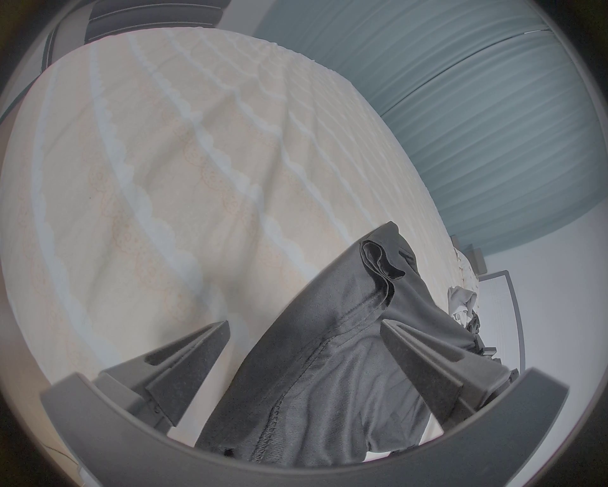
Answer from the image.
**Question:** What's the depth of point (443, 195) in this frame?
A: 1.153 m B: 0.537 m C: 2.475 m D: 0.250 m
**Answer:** A

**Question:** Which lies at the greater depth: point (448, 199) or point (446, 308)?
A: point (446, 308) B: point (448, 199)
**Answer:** B

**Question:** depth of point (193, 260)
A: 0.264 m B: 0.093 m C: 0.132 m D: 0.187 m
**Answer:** B

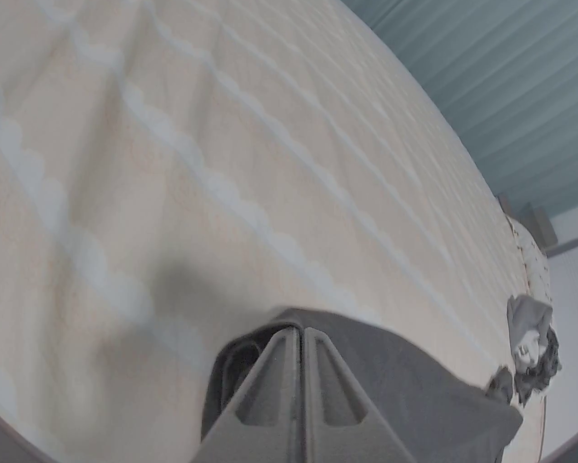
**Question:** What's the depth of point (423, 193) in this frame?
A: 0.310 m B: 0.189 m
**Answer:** A

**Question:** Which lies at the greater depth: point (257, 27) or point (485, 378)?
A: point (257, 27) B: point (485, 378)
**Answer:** B

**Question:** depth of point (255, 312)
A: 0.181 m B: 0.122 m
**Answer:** B

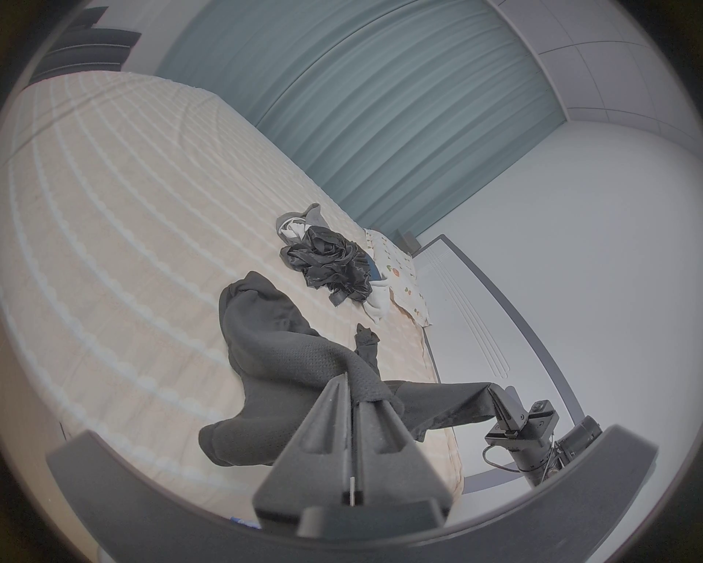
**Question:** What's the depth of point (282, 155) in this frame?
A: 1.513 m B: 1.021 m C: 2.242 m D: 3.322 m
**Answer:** B

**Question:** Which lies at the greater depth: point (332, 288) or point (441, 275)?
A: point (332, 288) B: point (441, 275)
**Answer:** B

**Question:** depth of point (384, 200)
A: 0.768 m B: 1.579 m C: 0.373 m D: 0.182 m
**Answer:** B

